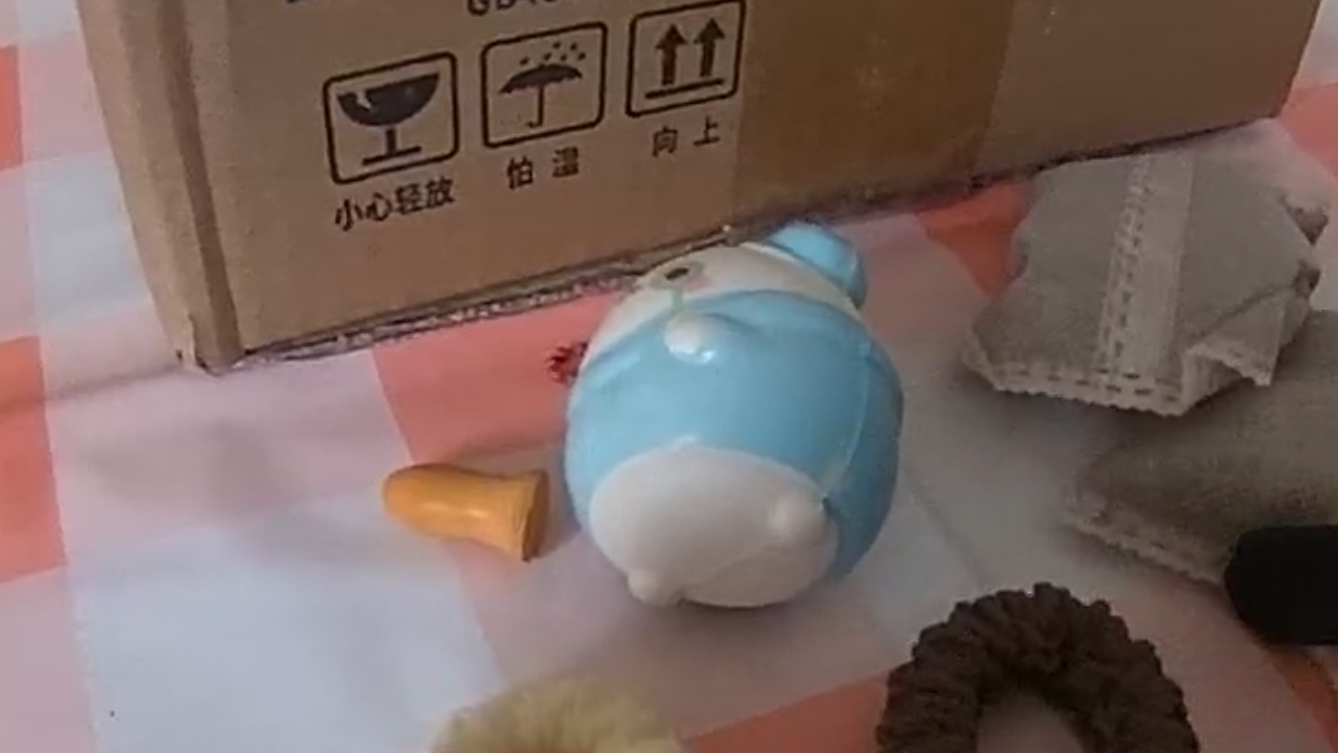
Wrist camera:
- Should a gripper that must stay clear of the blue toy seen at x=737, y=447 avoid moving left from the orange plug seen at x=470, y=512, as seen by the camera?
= no
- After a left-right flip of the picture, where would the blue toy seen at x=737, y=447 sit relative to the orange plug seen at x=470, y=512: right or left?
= left
